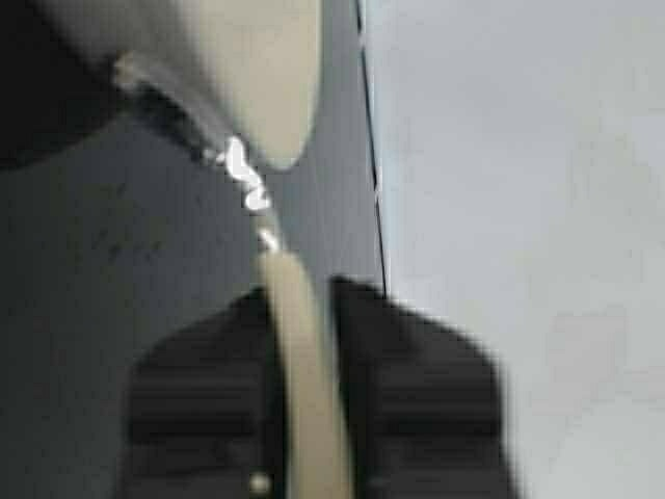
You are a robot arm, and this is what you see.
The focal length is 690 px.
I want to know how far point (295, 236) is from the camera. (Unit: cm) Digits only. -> 38.8
